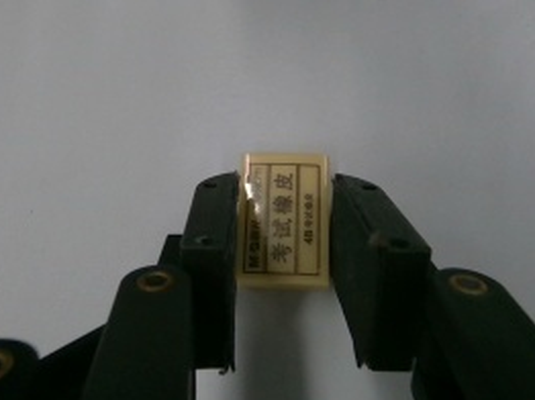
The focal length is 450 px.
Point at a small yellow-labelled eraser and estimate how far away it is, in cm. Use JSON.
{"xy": [284, 207], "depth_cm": 9.5}
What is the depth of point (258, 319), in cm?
11.2
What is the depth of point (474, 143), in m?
0.12
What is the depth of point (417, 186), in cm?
11.9
